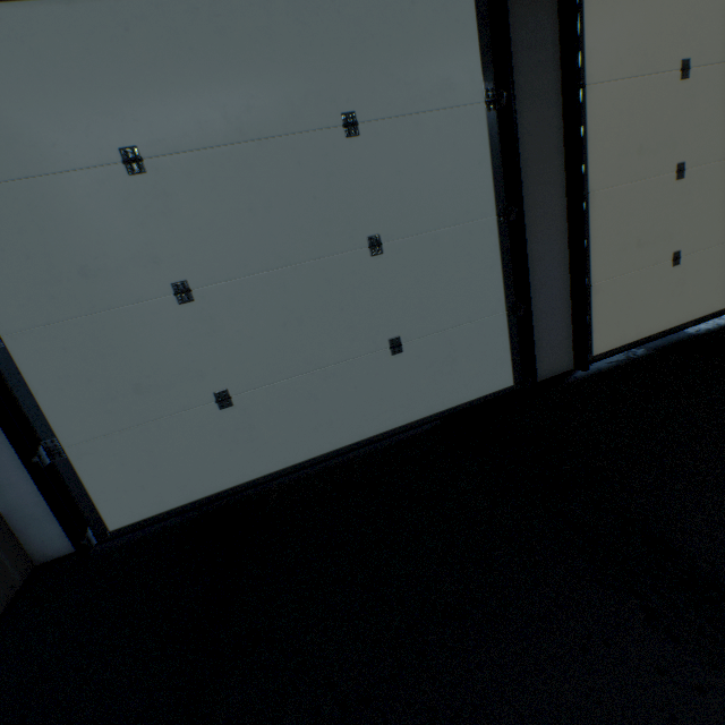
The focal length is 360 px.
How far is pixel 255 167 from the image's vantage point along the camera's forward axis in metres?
1.53

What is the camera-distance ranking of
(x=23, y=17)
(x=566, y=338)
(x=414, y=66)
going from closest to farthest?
(x=23, y=17)
(x=414, y=66)
(x=566, y=338)

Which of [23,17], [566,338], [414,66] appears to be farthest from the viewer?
[566,338]

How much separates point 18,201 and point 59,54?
0.53 metres

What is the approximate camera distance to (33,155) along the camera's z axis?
1.32 metres

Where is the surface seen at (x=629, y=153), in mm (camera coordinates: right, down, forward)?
(1502, -1177, 2041)

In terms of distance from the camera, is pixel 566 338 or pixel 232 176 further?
pixel 566 338

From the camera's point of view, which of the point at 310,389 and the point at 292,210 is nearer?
the point at 292,210

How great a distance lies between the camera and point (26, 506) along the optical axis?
1.62 meters

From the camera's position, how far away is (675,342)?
2.36 m

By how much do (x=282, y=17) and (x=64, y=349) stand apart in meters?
1.60

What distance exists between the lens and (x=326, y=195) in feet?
5.38

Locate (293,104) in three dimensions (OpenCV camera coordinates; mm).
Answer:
(-287, -1078, 1517)

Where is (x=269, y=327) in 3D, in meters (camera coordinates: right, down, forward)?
(-0.44, -0.16, 1.71)

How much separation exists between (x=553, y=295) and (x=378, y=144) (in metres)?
1.32

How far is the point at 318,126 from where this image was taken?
1.56m

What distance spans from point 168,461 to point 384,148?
1778 millimetres

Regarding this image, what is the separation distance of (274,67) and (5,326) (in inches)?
58.4

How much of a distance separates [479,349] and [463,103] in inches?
48.0

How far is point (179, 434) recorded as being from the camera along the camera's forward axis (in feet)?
5.61

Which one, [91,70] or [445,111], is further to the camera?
[445,111]

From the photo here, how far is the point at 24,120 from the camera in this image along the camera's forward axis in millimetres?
1290

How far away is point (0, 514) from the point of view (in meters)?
1.59
